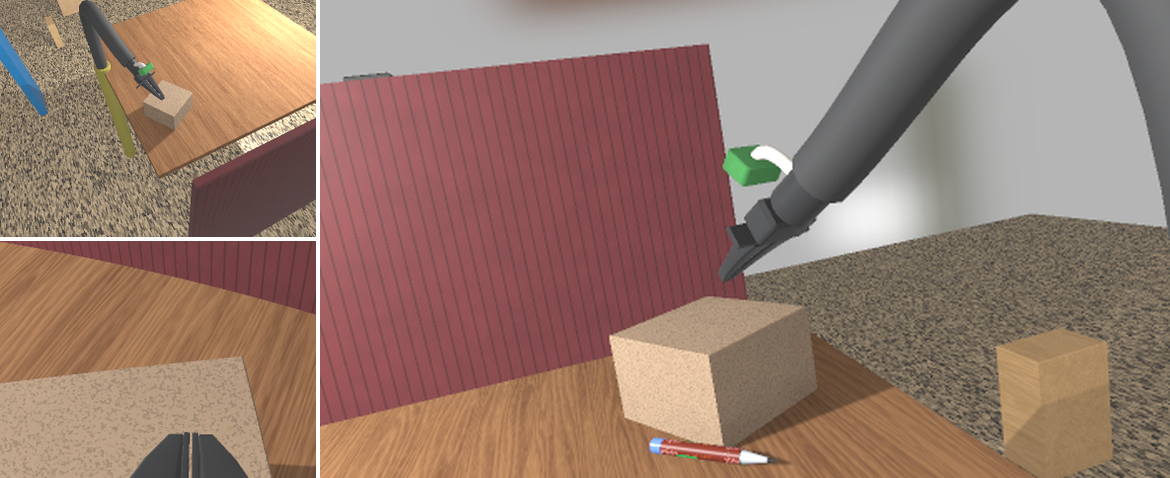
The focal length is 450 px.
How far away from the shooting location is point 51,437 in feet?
0.595

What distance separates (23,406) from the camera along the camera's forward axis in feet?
0.634

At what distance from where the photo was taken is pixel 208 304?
0.377 m

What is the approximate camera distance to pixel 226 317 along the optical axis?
36.3cm

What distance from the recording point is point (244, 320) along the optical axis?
36.0 cm

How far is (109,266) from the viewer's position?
16.73 inches

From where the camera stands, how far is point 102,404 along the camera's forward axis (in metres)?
0.190
